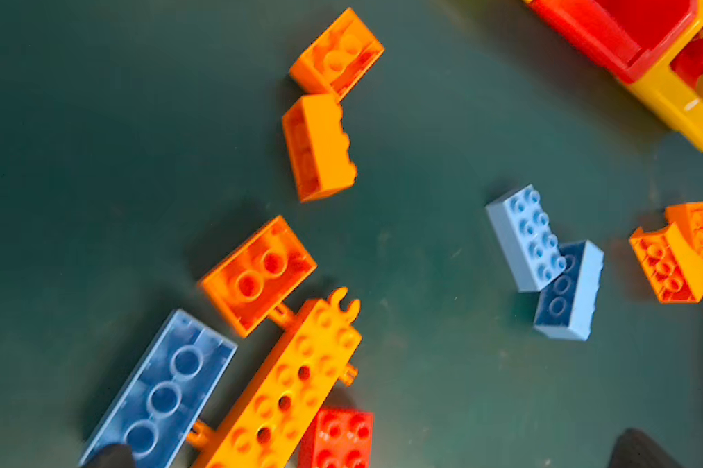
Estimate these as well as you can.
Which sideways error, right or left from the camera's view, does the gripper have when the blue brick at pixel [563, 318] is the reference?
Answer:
left
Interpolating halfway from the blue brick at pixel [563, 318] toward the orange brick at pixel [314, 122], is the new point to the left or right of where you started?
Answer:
left
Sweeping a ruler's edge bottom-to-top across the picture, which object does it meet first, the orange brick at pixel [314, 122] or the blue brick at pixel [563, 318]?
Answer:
the blue brick
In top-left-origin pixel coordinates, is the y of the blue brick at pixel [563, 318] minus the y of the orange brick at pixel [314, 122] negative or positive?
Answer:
positive
